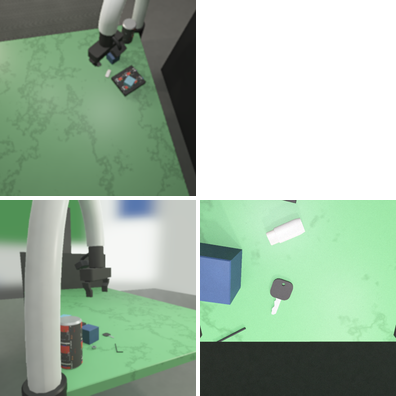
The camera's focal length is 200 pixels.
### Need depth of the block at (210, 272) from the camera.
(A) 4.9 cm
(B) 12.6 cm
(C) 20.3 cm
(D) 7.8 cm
C

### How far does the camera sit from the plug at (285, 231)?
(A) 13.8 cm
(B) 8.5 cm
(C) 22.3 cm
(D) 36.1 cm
C

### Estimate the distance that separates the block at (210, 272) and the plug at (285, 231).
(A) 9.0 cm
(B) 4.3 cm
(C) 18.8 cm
A

